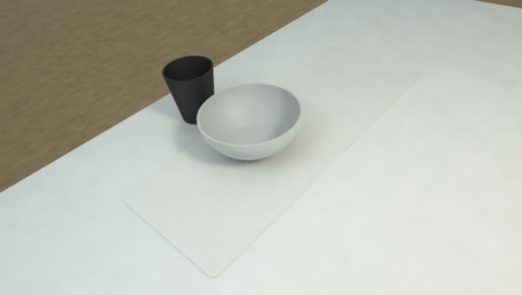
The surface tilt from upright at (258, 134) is 90 degrees.
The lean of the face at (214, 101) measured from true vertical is 9 degrees.
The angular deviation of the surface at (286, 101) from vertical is 19 degrees.
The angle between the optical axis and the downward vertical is 49 degrees.
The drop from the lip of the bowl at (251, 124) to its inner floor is 0.061 m.
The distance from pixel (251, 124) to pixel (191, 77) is 0.151 m.
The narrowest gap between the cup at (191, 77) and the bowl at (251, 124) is 0.017 m.
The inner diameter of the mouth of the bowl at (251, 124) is 0.163 m.
